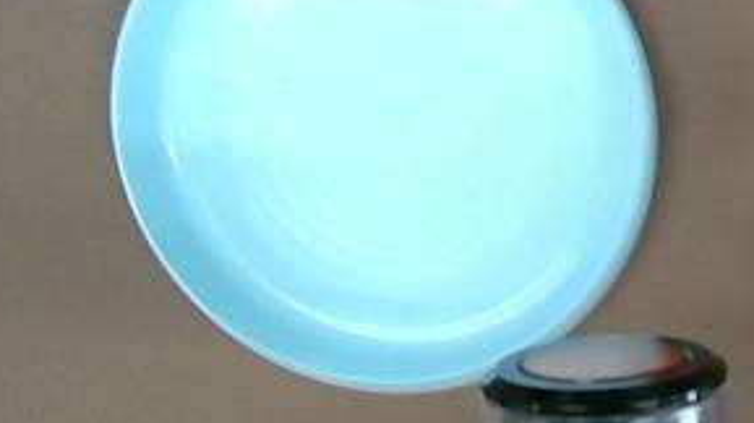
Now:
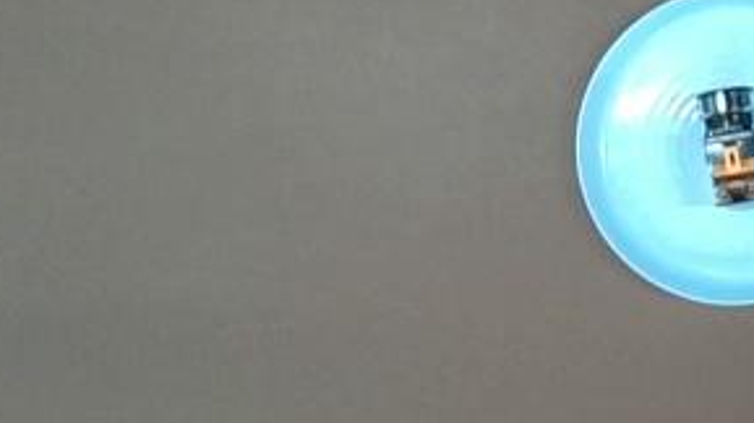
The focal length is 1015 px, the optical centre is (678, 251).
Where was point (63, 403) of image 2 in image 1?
out of view
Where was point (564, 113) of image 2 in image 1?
[96, 53]
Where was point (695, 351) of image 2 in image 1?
out of view
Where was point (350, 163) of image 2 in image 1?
out of view
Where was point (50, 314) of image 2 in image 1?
out of view
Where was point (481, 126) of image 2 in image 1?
out of view
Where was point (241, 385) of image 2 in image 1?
out of view
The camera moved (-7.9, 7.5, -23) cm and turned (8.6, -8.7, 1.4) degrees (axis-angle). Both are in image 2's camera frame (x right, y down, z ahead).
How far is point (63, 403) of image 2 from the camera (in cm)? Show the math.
Match in image 1: out of view, so can't triangulate
Estimated depth ≈ 67.4 cm
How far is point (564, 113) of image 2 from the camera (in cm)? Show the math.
Match in image 1: (96, 53)
Lens distortion: small
Without the rotation = (96, 53) rotated by (-8.6, 8.7, -1.4) degrees = (291, 227)
Disparity in x = 291 - 564 = -273 px
Pixels from centre = 291 - 678 = -387 px
Depth = (focal length × move right - pixels from centre × move ahead) / disparity = (1015 × (-7.9) - (-387) × (-23)) / (-273) = (-8018.5 - 8901) / (-273) = -16919.5 / (-273) = 62.0 cm
